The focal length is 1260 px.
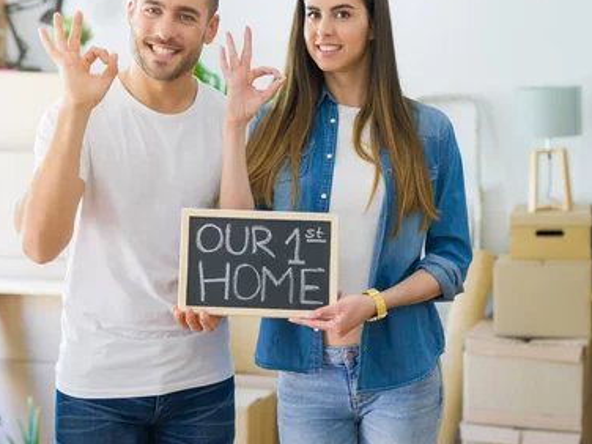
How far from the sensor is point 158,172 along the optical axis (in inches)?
86.3

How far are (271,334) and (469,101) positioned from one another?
8.66 ft

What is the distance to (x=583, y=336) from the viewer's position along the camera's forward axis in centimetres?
426

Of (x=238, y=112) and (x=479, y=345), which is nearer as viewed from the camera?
(x=238, y=112)

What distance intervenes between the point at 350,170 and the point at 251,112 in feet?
0.70

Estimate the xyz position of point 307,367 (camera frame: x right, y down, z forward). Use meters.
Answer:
(0.02, 0.26, 2.21)

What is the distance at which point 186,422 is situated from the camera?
2.23 m

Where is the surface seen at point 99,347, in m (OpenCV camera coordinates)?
(-0.34, 0.22, 2.17)

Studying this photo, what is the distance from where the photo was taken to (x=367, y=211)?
7.39ft

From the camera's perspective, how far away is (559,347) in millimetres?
4176

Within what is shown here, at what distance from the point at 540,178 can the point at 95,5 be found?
1.86 meters

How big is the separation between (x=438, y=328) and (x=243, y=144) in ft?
1.69

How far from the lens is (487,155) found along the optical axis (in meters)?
4.76

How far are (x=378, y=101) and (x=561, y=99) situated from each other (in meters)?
2.23

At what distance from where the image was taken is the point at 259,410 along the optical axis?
168 inches

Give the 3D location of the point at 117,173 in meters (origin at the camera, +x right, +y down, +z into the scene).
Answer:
(-0.31, -0.08, 2.17)

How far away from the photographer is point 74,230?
2232 mm

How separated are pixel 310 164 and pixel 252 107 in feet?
0.51

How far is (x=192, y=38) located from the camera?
2185mm

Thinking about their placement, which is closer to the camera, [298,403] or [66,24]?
[298,403]

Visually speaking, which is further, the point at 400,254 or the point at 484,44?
the point at 484,44
